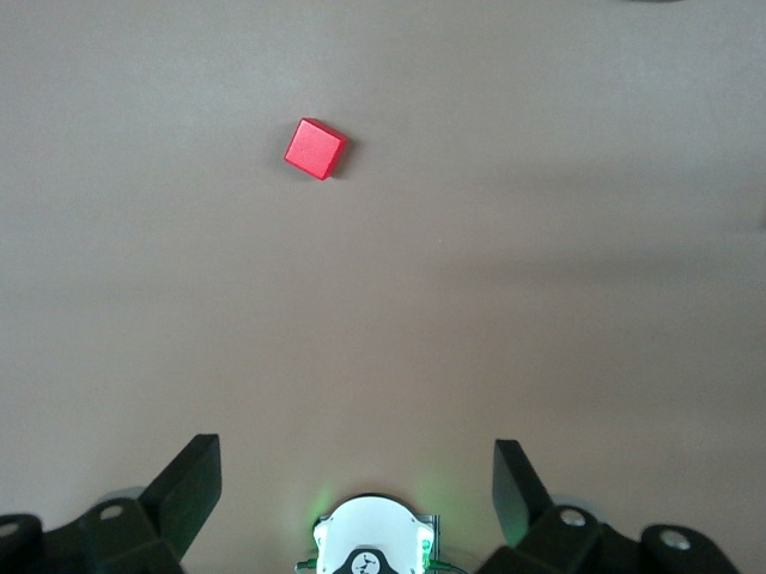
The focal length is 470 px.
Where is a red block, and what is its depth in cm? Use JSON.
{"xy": [315, 148], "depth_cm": 49.2}
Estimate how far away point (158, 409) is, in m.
0.675
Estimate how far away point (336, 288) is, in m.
0.598
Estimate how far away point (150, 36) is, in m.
0.509
